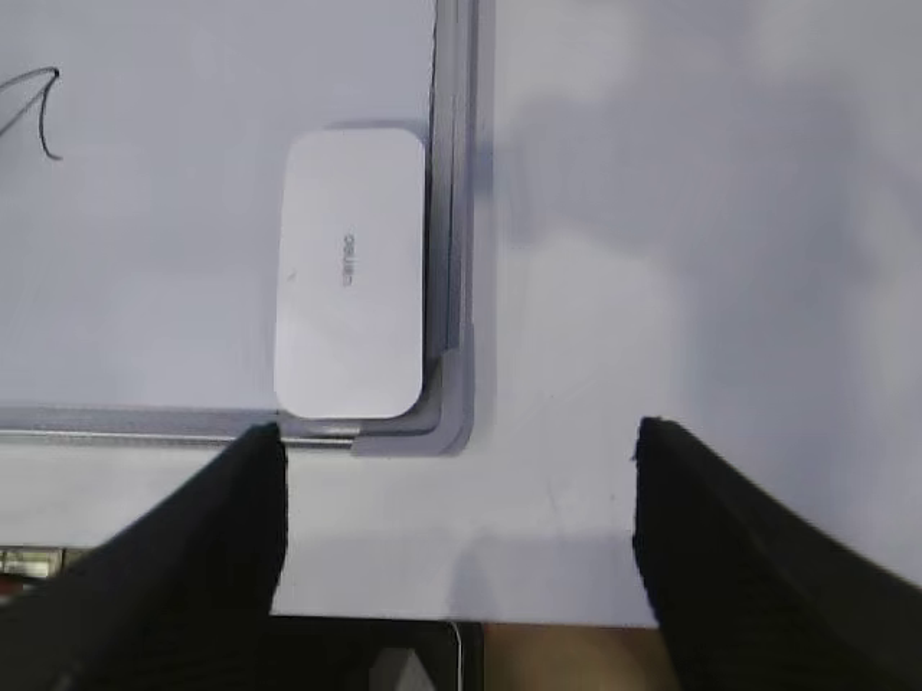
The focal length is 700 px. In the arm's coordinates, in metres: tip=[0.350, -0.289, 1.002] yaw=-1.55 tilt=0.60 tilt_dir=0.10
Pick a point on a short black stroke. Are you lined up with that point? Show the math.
Short black stroke: pixel (46, 75)
Where the gripper would land if lowered vertically: (474, 451)
Error right in the picture ~ -0.217 m
Error up in the picture ~ 0.194 m
Picture right, in the arm's axes = (cos(yaw), sin(yaw)) = (cos(-1.55), sin(-1.55)) = (0.021, -1.000)
Picture up, in the arm's axes = (-sin(yaw), cos(yaw)) = (1.000, 0.021)
Move = error right * picture right + error up * picture up = -0.217 * (0.021, -1.000) + 0.194 * (1.000, 0.021) = (0.189, 0.221) m
New position = tip + move = (0.350, -0.289) + (0.189, 0.221) = (0.539, -0.068) m
Distance to move = sqrt(0.189**2 + 0.221**2) = 0.291 m
Lined up (within 0.02 m)? 0.291 >= 0.02, so no
